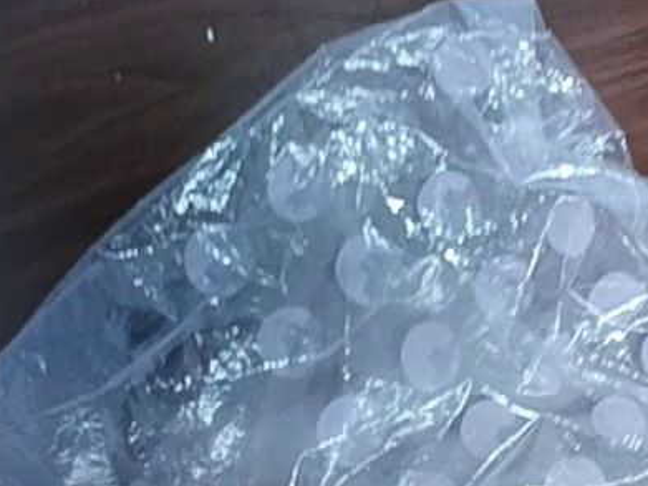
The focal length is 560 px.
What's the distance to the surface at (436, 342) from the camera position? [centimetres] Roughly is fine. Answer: 21 cm
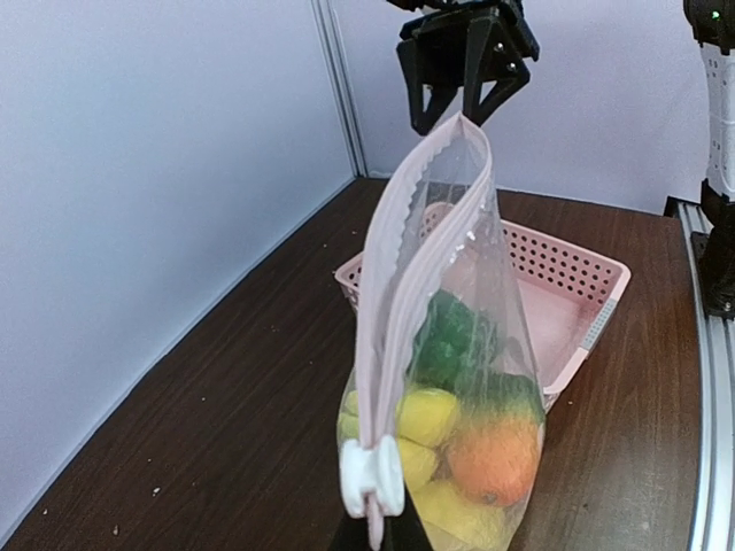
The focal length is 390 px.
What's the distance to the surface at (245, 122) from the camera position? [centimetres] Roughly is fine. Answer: 62 cm
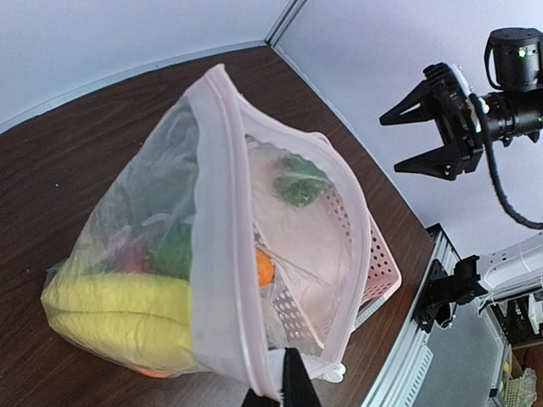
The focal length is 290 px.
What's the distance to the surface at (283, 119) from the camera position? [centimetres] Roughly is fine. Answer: 58 cm
